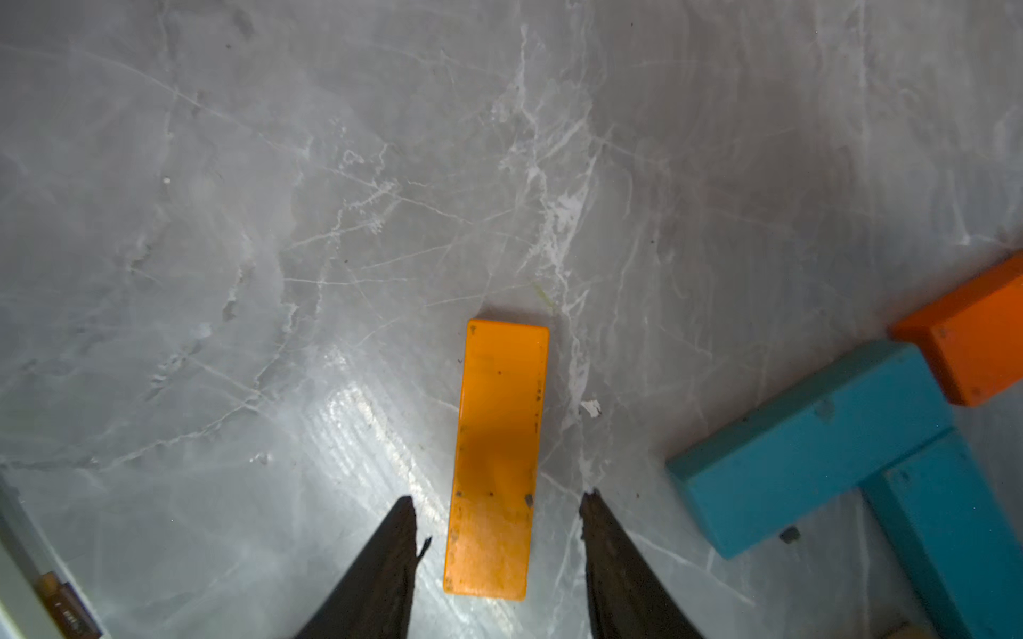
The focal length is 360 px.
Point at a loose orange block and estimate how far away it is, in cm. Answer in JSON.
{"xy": [498, 459], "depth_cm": 12.2}
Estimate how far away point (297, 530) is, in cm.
13.5
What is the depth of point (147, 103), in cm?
13.8
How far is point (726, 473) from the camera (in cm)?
12.0
